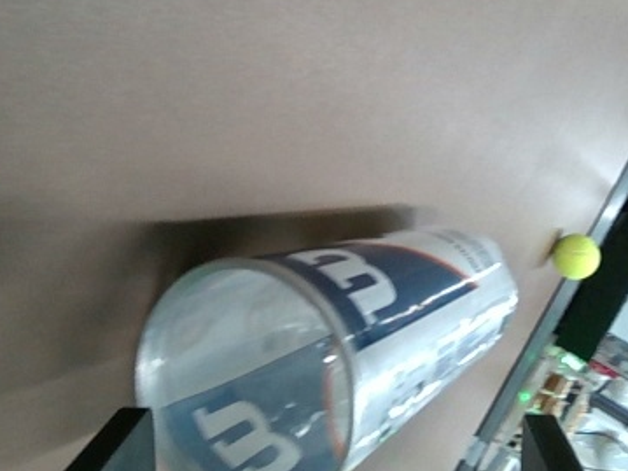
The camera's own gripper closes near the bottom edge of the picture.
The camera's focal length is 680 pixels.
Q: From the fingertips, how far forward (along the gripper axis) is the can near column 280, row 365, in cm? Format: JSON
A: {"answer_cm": 5.3}
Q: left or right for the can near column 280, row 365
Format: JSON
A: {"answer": "left"}
